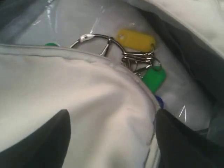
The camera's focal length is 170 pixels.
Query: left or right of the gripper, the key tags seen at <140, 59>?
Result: right
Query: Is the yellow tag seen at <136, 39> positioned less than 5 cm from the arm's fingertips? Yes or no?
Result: no
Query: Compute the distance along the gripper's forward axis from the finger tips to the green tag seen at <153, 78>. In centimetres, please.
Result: around 8.8 cm
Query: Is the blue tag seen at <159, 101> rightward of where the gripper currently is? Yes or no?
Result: yes
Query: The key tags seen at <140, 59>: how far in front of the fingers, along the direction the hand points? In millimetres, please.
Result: around 96 mm
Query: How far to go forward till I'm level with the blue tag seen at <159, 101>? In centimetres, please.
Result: around 7.5 cm
